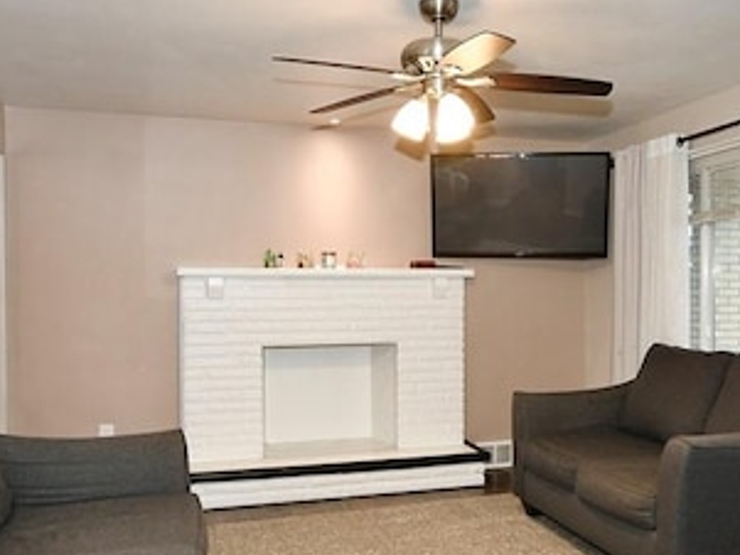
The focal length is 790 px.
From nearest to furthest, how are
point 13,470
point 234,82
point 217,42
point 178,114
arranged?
point 13,470
point 217,42
point 234,82
point 178,114

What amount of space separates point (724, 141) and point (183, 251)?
3400 mm

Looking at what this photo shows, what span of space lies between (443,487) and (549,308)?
5.46 feet

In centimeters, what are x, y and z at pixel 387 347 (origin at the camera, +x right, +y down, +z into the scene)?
(14, 49, 541)

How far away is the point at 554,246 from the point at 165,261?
2592 millimetres

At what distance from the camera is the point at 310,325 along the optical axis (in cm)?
513

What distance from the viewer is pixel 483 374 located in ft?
18.7

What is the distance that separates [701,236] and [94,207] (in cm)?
376

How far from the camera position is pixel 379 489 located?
15.8 ft

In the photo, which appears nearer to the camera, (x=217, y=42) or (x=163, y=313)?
(x=217, y=42)

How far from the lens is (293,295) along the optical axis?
5.11 metres

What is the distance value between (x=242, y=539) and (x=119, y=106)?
2.70 m

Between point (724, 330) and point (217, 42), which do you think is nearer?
point (217, 42)

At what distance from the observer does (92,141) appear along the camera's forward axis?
16.9ft

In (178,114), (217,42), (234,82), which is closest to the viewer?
(217,42)

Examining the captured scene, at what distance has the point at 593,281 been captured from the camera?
578 centimetres

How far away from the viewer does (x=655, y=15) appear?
10.5 feet

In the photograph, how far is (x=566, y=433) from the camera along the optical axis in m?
4.25

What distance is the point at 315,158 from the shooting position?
5453 millimetres

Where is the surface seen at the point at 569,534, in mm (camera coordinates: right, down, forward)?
(1010, 1300, 3822)

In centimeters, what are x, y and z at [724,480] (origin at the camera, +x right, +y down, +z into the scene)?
(135, 78, 284)

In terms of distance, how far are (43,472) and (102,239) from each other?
231cm
